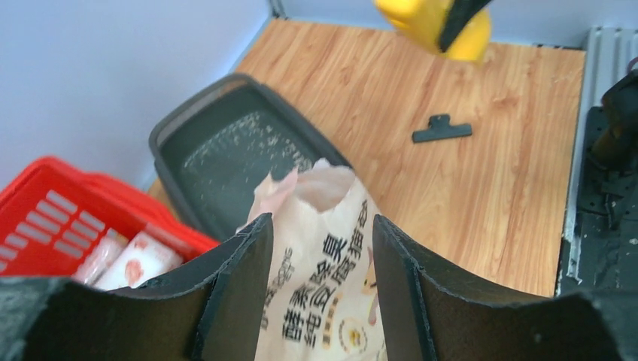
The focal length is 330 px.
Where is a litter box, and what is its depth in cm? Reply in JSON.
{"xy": [235, 135], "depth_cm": 66.9}
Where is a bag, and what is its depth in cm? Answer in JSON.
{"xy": [322, 325], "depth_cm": 30.9}
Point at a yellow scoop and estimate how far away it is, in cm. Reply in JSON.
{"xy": [423, 30], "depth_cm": 18.2}
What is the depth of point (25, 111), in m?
0.469
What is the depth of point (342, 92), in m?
0.677
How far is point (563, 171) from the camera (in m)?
0.502
